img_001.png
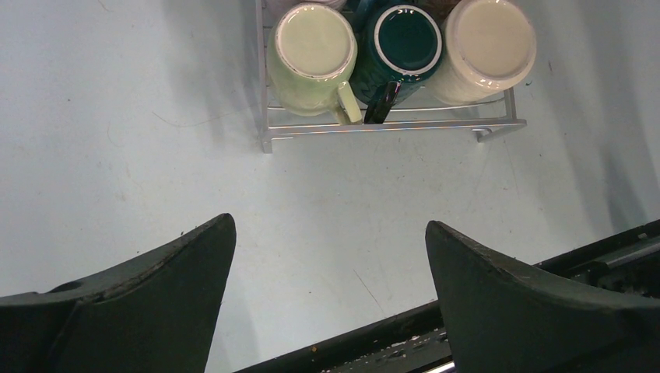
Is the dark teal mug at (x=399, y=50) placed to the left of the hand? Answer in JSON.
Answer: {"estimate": false}
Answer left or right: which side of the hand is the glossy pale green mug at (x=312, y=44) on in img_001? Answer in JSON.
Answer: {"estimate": "left"}
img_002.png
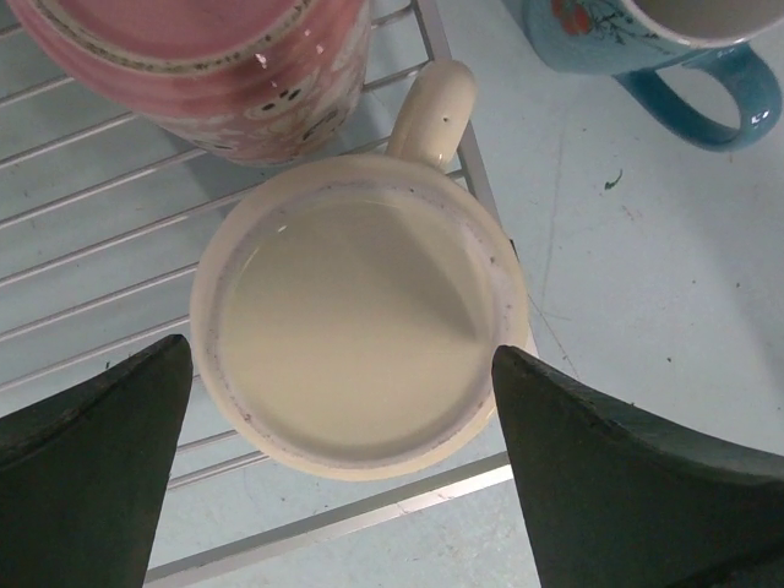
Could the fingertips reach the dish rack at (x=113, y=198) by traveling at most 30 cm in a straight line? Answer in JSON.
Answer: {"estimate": true}
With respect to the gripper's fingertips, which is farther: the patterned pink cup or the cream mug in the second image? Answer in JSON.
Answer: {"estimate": "patterned pink cup"}
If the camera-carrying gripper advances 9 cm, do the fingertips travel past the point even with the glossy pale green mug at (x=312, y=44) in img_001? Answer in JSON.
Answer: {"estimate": false}
